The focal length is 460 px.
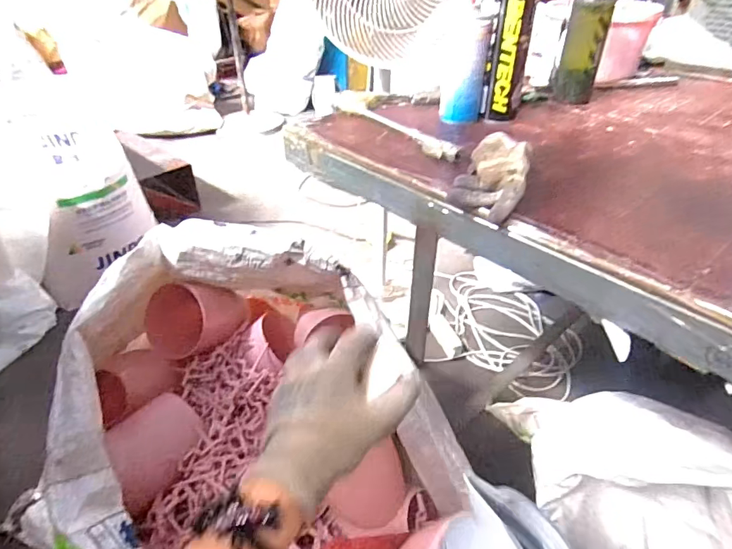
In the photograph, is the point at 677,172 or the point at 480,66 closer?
the point at 677,172

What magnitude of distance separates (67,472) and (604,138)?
0.895 metres

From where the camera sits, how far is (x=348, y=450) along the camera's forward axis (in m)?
0.324

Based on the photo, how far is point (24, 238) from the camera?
1255 mm

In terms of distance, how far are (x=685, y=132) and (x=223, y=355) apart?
884 millimetres

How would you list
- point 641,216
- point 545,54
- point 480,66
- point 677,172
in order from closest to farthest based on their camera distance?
point 641,216 → point 677,172 → point 480,66 → point 545,54

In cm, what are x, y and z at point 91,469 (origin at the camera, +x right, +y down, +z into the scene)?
(-36.0, 25.6, 59.9)

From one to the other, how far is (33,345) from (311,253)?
3.656 feet

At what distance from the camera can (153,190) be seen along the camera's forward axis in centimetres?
199.4

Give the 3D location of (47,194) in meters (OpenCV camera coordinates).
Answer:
(-0.888, -0.223, 1.274)

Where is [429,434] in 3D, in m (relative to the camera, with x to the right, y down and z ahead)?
(0.085, 0.214, 0.612)

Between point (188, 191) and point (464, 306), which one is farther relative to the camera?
point (188, 191)

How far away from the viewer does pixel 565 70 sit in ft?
2.743

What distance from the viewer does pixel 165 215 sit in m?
2.020

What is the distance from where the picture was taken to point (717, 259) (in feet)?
1.444

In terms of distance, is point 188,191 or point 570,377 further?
point 188,191

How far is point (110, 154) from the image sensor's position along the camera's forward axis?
1.421m

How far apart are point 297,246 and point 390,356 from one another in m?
0.237

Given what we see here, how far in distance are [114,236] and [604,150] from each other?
1.404m

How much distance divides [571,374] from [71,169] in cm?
151.8

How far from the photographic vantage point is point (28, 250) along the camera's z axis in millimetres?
1275

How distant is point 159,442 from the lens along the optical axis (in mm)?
711

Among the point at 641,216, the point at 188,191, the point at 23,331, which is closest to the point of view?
the point at 641,216
